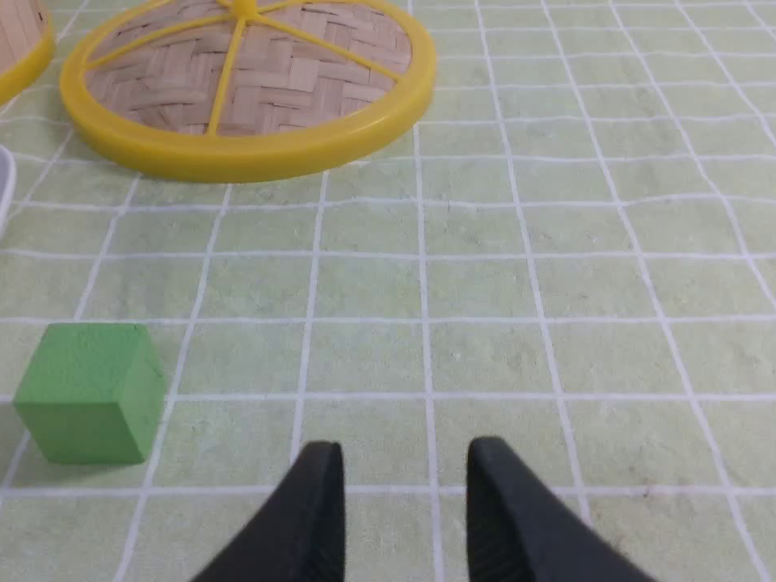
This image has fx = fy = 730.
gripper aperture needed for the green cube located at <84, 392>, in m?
About 0.050 m, judging by the image.
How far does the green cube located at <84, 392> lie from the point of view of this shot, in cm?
I'd say 22.2 cm.
